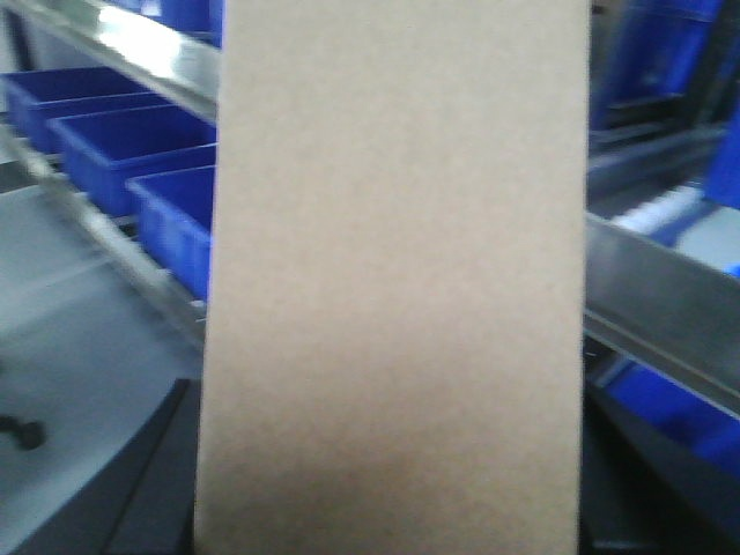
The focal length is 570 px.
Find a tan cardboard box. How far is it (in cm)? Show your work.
Pixel: (393, 266)
Opposite edges: (211, 273), (583, 281)
Apparent size = sqrt((583 - 211)^2 + (281 - 273)^2) = 372 px
Actual size: about 5.1 cm
Distance from the camera = focal length * actual size / apparent size = 570 * 5.1 / 372 = 7.8 cm
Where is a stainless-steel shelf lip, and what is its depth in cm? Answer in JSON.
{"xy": [665, 305], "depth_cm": 45.8}
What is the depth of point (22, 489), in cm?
127.0
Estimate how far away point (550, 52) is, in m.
0.08
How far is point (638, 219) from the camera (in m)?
0.63
